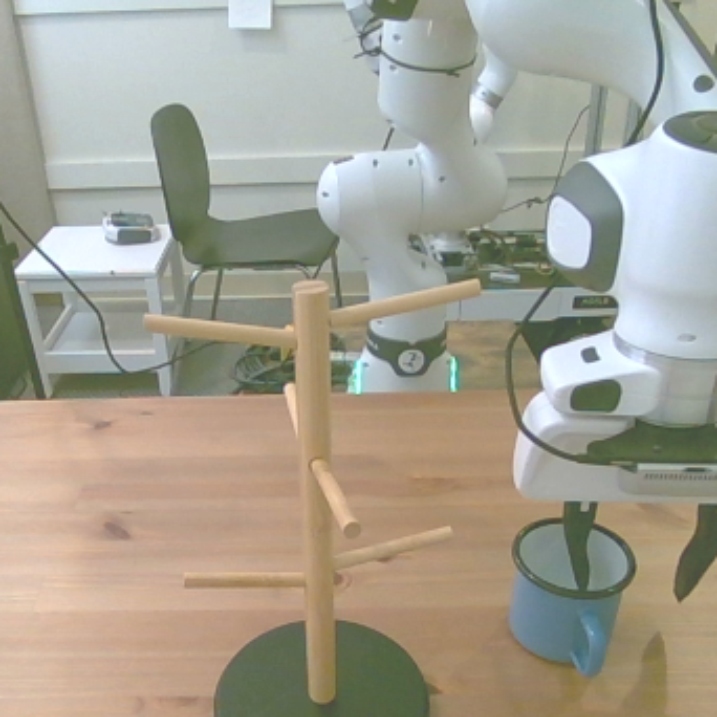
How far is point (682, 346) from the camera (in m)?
0.507
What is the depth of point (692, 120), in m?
0.482
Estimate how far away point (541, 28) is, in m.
0.643
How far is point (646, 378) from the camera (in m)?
0.523
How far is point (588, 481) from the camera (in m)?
0.587
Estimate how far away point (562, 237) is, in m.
0.578
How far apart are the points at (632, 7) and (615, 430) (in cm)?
33.0
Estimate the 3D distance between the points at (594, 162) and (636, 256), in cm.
9.2
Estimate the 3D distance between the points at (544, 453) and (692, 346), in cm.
12.0
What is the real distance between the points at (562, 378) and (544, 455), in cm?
6.2
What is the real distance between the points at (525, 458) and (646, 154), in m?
0.208
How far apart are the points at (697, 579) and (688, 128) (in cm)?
33.1
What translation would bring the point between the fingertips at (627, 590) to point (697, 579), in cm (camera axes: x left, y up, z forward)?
-4.2, 1.2, -2.6
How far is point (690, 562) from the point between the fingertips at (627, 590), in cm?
5.4
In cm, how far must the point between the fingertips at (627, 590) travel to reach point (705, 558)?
6.4
